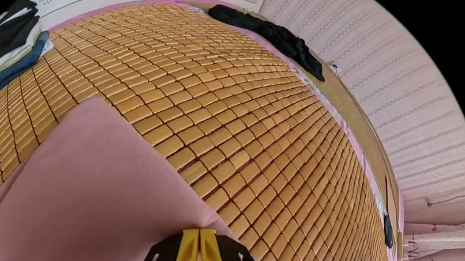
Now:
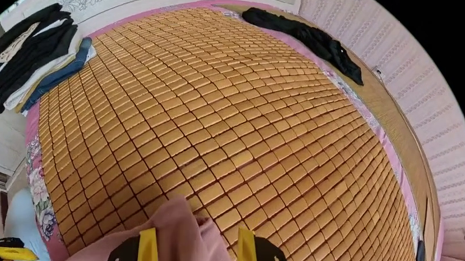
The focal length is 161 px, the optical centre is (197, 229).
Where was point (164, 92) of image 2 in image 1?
[140, 83]
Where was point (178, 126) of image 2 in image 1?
[164, 122]
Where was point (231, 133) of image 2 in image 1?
[224, 131]
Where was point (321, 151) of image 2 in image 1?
[304, 148]
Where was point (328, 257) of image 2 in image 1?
[323, 247]
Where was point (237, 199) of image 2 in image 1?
[243, 203]
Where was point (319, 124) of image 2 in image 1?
[298, 121]
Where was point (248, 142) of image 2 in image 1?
[243, 141]
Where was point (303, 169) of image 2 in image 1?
[293, 166]
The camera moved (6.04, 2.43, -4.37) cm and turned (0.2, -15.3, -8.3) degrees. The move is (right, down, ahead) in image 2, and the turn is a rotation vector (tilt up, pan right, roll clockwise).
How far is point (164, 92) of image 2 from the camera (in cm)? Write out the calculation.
Match in image 1: (140, 83)
Lens distortion: too large to triangulate
Estimated depth ≈ 24.5 cm
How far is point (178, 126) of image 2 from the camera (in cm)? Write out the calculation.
Match in image 1: (164, 122)
Lens distortion: too large to triangulate
Estimated depth ≈ 23.9 cm
